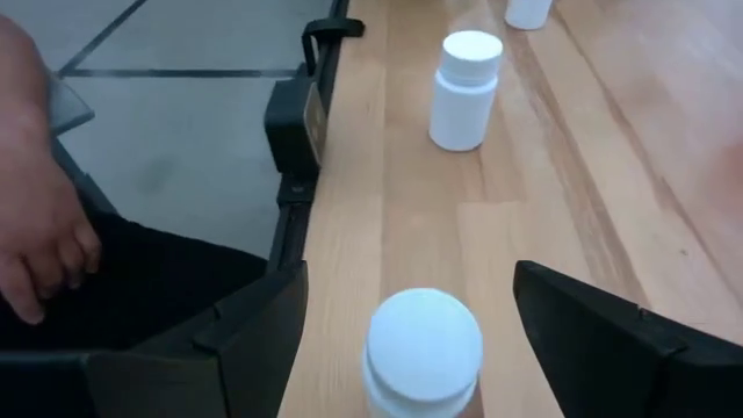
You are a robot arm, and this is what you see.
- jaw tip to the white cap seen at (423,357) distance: 3 cm
